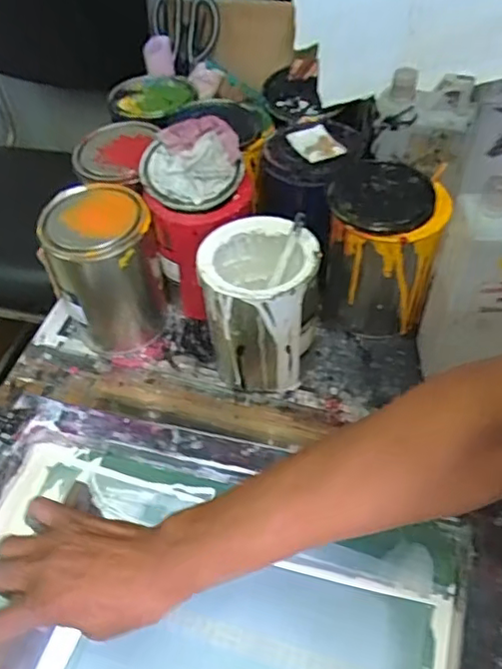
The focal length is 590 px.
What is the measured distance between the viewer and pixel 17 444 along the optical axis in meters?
0.54

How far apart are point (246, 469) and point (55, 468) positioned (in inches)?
7.53

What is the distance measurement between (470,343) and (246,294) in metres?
0.22

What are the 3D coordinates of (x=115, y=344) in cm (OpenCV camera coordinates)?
(-15.2, 1.2, 65.7)

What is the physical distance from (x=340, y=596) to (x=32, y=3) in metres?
0.98

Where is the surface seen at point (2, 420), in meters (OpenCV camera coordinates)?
(-0.237, 0.083, 0.553)

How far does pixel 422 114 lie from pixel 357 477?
384 mm

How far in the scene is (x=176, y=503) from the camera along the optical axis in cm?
51.9

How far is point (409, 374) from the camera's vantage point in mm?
625

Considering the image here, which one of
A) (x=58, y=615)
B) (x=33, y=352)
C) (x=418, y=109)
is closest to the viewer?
(x=58, y=615)

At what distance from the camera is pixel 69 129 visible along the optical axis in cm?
111.0

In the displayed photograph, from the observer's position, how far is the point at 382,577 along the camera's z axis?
0.45m

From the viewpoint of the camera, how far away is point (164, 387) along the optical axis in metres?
0.62

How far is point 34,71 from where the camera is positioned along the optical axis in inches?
40.07

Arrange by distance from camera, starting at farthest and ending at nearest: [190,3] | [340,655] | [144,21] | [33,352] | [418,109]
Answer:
1. [144,21]
2. [190,3]
3. [33,352]
4. [418,109]
5. [340,655]

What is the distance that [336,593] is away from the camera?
447 mm

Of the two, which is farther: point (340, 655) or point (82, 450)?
point (82, 450)

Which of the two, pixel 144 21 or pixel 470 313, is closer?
pixel 470 313

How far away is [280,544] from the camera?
371 millimetres

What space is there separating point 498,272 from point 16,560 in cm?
43.2

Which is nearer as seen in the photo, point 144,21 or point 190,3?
point 190,3

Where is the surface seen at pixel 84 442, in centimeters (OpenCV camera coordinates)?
(-15.9, 10.4, 55.4)

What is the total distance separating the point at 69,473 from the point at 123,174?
313 millimetres
